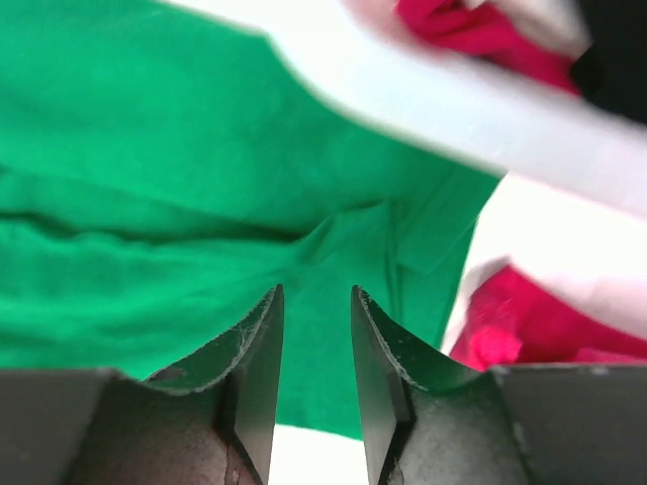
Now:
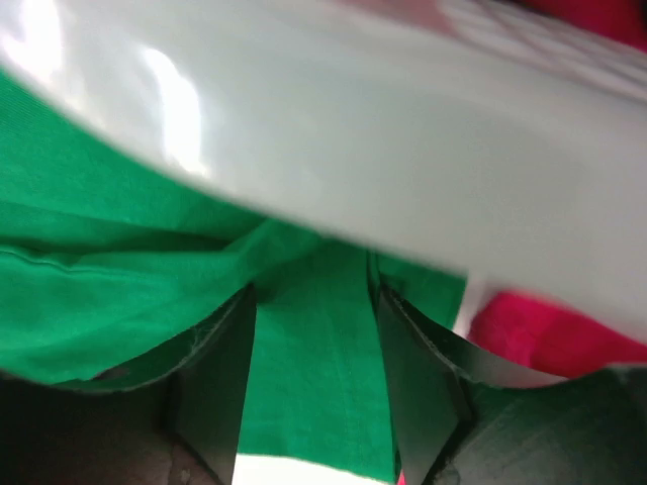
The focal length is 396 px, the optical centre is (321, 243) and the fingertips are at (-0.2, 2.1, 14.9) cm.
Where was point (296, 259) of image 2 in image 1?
[337, 252]
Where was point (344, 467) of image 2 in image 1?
[356, 436]
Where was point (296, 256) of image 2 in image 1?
[338, 249]
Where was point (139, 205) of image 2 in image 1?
[216, 195]
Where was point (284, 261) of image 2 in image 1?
[329, 253]
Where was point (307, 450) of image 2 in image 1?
[326, 421]
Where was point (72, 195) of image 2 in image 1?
[160, 181]
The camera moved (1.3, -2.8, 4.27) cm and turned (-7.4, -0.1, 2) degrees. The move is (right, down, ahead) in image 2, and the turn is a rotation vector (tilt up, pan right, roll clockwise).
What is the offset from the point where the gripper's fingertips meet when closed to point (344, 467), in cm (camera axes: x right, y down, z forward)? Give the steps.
Same point in image 1: (356, 436)
Lens distortion: small
With the camera's turn undone = (356, 436) rotated by (7.4, 0.1, -2) degrees = (360, 375)
Disparity in y = 375 - 467 = -92 px
Pixels from centre = 375 - 243 = 132 px
Depth = (focal length * move down - pixels from centre * move ahead) / disparity = (396 * (-2.8) - 132 * 4.27) / (-92) = (-1108.8 - 563.64) / (-92) = -1672.44 / (-92) = 18.2 cm
Right of the camera = (x - centre x) * depth / focal length = (344 - 321) * 18.2 / 396 = 1.1 cm
Down from the camera = (y - centre y) * depth / focal length = (467 - 243) * 18.2 / 396 = 10.3 cm
Offset = (right, down, depth) - fingertips = (1.1, 10.3, 18.2) - (-0.2, 2.1, 14.9) = (1.3, 8.2, 3.3) cm
Between the fingers? no
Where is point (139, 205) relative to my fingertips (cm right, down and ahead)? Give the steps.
Same point in image 1: (216, 195)
Lens distortion: small
With the camera's turn undone = (216, 195) rotated by (7.4, 0.1, -2) degrees = (212, 146)
Disparity in x = 212 - 139 = 73 px
Pixels from centre = 212 - 321 = -109 px
Depth = (focal length * move right - pixels from centre * move ahead) / disparity = (396 * 1.3 - (-109) * 4.27) / 73 = (514.8 - (-465.43)) / 73 = 980.23 / 73 = 13.4 cm
Right of the camera = (x - centre x) * depth / focal length = (139 - 321) * 13.4 / 396 = -6.2 cm
Down from the camera = (y - centre y) * depth / focal length = (205 - 243) * 13.4 / 396 = -1.3 cm
Offset = (right, down, depth) - fingertips = (-6.2, -1.3, 13.4) - (-0.2, 2.1, 14.9) = (-6.0, -3.4, -1.5) cm
Between the fingers? no
